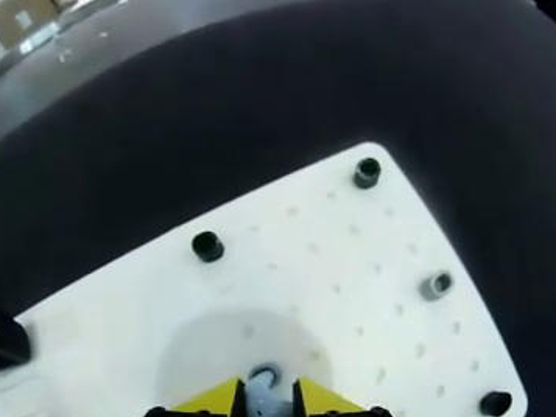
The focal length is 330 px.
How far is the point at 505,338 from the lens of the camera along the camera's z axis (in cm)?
11.6

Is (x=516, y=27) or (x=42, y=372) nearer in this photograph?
(x=42, y=372)

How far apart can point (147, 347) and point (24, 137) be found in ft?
0.724

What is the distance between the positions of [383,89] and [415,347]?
151 mm

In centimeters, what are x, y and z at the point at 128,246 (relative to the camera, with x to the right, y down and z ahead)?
(-7.5, 1.7, 15.4)

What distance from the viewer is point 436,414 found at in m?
0.101

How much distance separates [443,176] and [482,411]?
0.116 meters

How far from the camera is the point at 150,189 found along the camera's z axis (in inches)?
6.65

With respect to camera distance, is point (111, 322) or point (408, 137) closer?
point (111, 322)

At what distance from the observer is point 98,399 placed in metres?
0.115

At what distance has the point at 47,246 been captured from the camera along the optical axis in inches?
6.31

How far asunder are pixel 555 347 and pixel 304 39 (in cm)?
25.0

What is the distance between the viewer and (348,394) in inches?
4.33

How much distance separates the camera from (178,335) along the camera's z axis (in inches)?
5.01

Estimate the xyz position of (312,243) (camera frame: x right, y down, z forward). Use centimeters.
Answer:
(1.5, 1.5, 14.1)

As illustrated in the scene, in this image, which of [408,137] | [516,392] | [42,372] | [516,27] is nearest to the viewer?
[516,392]

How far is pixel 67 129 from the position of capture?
0.206 metres
